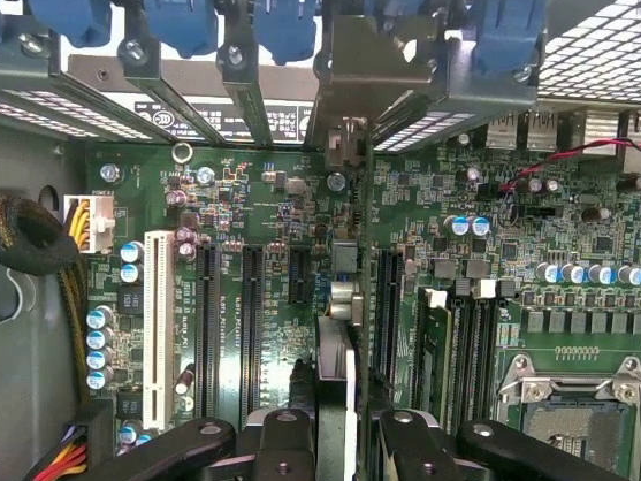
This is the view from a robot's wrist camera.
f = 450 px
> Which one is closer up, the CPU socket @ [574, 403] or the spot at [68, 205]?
Looking at the CPU socket @ [574, 403] and the spot at [68, 205], the camera sits closer to the spot at [68, 205].
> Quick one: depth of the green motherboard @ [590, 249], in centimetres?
Measured from the camera, the green motherboard @ [590, 249] is 21.5 cm away.
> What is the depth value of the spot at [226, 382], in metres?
The distance from the camera to the spot at [226, 382] is 0.207 m.
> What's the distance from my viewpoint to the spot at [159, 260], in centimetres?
The z-distance from the camera to the spot at [159, 260] is 19.1 cm.
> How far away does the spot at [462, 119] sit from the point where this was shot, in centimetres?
The distance from the camera to the spot at [462, 119] is 11.6 cm.
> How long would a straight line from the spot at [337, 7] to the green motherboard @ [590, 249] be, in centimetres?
Going straight from the spot at [337, 7] to the green motherboard @ [590, 249] covers 18.4 cm.
